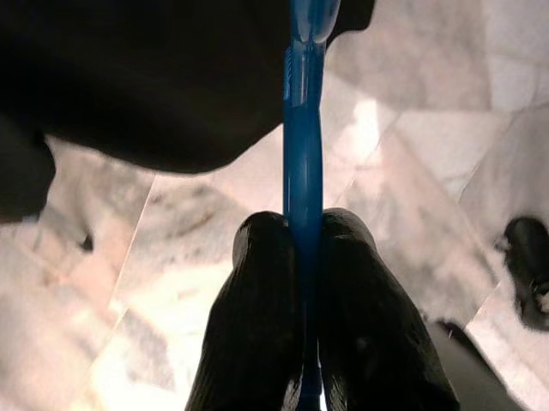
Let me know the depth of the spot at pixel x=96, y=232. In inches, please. 33.3 in
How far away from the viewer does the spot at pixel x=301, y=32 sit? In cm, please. 8.7 cm
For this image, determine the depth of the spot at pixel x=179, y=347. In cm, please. 86.7 cm
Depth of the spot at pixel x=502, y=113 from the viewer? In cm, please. 63.1 cm
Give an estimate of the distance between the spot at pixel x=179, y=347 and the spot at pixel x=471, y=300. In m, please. 0.666 m
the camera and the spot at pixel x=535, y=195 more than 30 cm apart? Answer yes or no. yes
